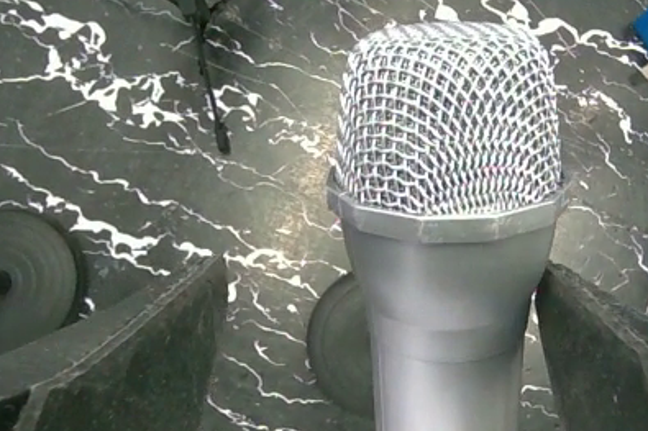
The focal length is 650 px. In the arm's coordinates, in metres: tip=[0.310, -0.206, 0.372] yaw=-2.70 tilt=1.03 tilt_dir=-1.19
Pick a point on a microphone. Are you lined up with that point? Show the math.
Microphone: at (445, 182)
Going straight down, the gripper lands at: (380, 275)
Error right in the image ≈ 0.008 m
Error up in the image ≈ 0.015 m
Image right, in the arm's axes = (cos(yaw), sin(yaw)) = (cos(-2.70), sin(-2.70)) = (-0.904, -0.427)
Image up, in the arm's axes = (-sin(yaw), cos(yaw)) = (0.427, -0.904)
Move = error right · image right + error up · image up = 0.008 · (-0.904, -0.427) + 0.015 · (0.427, -0.904) = (-0.001, -0.017) m
Target = tip + move = (0.310, -0.206) + (-0.001, -0.017) = (0.309, -0.223) m
Distance to move = √((-0.001)² + (-0.017)²) = 0.017 m
Lined up (within 0.02 m)? 0.017 < 0.02, so yes
